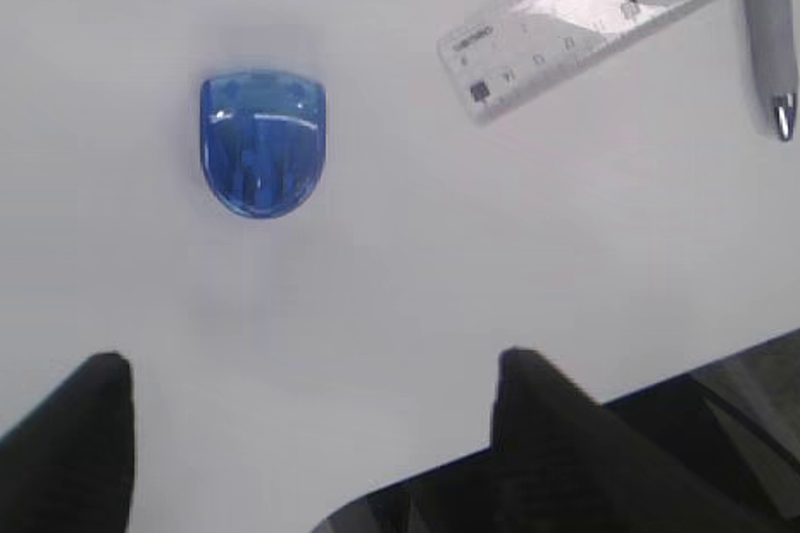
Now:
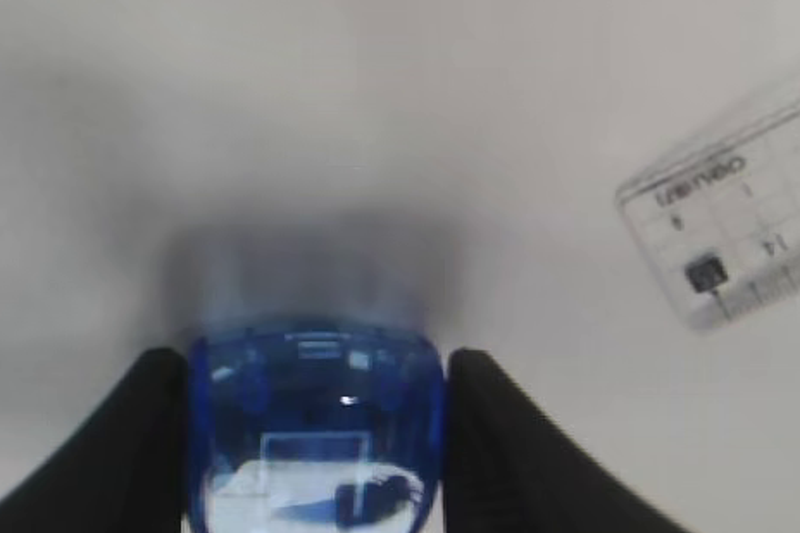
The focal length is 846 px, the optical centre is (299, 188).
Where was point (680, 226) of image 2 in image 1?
[465, 63]
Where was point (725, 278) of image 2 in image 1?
[488, 94]
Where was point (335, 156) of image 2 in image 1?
[306, 7]
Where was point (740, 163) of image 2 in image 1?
[489, 30]
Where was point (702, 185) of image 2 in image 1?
[473, 41]
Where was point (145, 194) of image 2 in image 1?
[216, 17]
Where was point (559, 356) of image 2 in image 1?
[410, 132]
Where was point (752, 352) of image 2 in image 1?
[505, 140]
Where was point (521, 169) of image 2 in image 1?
[391, 24]
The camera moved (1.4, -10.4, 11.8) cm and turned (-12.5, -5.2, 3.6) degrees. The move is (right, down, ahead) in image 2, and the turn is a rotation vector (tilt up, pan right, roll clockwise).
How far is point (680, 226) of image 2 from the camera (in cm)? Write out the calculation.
Same point in image 1: (465, 63)
Lens distortion: small
Corrected for the turn = (465, 63) rotated by (12.5, 5.2, -3.6) degrees = (544, -154)
Disparity in y = -154 − 226 = -380 px
Pixels from centre = -154 − 188 = -342 px
Depth = (focal length × move down − pixels from centre × move ahead) ÷ disparity = (846 × (-10.4) − (-342) × 11.8) ÷ (-380) = (-8798.4 − (-4035.6)) ÷ (-380) = -4762.8 ÷ (-380) = 12.5 cm
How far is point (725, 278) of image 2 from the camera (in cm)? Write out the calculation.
Same point in image 1: (488, 94)
Lens distortion: small
Corrected for the turn = (488, 94) rotated by (12.5, 5.2, -3.6) degrees = (570, -121)
Disparity in y = -121 − 278 = -399 px
Pixels from centre = -121 − 188 = -309 px
Depth = (focal length × move down − pixels from centre × move ahead) ÷ disparity = (846 × (-10.4) − (-309) × 11.8) ÷ (-399) = (-8798.4 − (-3646.2)) ÷ (-399) = -5152.2 ÷ (-399) = 12.9 cm
